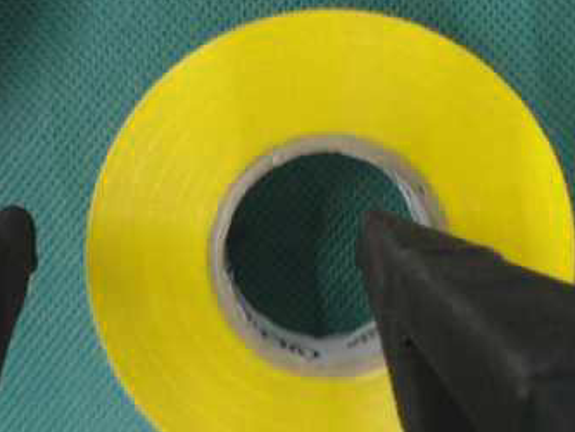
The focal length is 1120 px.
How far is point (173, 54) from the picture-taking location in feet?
0.610

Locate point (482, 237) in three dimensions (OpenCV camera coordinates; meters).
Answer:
(0.029, 0.003, 0.171)

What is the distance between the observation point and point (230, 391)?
17.1 cm

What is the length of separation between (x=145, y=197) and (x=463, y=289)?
0.068 meters

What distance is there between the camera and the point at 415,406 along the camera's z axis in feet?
0.427

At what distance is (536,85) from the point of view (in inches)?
7.38

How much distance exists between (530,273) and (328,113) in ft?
0.187

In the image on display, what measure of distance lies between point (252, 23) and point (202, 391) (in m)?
0.056

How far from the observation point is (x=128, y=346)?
0.558 feet

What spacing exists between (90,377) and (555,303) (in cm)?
10.0

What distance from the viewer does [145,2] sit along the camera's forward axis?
0.185 metres

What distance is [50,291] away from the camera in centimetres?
18.8

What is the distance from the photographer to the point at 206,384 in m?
0.171

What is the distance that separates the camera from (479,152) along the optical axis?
170mm

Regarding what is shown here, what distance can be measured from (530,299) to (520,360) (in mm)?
16

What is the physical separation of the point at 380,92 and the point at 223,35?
25mm

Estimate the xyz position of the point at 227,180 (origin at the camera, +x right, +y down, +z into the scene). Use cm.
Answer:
(-0.9, -0.5, 17.1)

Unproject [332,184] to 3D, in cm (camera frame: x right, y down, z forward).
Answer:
(0.7, -0.5, 18.7)
